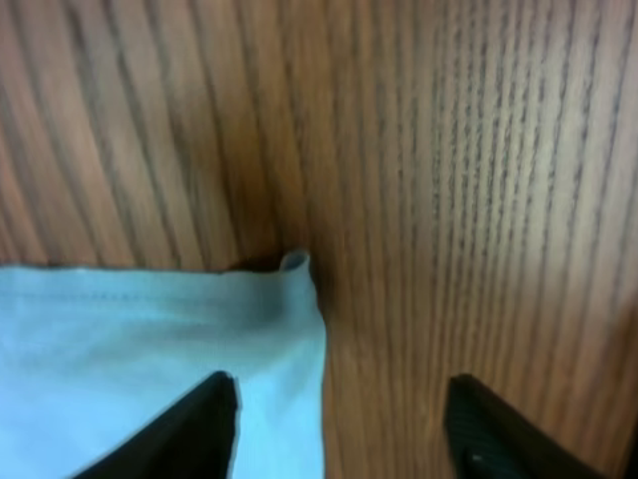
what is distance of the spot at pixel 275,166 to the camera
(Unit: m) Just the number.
0.118
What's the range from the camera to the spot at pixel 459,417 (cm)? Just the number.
8.5
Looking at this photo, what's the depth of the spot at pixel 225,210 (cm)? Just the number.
12.2
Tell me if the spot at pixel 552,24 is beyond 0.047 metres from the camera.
Yes
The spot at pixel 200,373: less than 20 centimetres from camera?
Yes
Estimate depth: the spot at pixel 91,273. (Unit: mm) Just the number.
129
